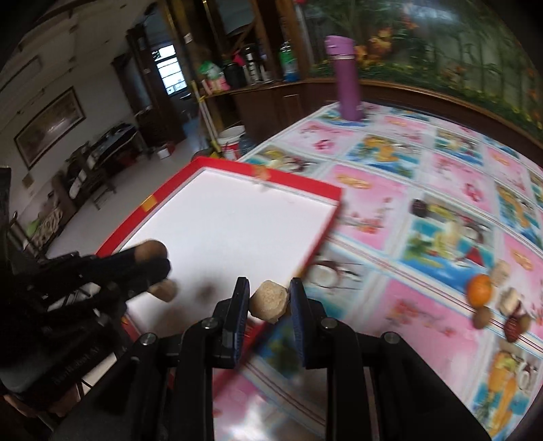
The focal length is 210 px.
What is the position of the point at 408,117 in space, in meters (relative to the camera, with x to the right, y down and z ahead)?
(0.362, -0.292, 0.396)

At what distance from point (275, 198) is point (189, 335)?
224 millimetres

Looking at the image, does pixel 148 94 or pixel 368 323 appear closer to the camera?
pixel 368 323

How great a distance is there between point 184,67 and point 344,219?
236.0 cm

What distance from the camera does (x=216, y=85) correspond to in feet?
4.948

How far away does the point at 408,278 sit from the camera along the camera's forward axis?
0.532 feet

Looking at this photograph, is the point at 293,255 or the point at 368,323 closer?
the point at 368,323

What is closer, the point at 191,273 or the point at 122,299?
the point at 122,299

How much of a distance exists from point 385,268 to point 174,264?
231 mm

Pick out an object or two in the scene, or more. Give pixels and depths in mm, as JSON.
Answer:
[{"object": "pale knobbly fruit", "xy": [269, 300], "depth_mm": 112}]

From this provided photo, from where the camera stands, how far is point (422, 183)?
0.240 meters

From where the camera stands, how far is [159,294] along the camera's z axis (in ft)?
0.603

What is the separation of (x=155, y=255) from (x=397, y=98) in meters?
1.321

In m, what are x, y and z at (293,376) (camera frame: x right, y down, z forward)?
(0.019, 0.114, 0.133)

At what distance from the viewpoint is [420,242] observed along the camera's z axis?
182 mm

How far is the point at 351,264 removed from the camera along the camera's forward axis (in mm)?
191

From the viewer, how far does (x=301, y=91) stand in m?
1.210

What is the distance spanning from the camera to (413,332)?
127mm
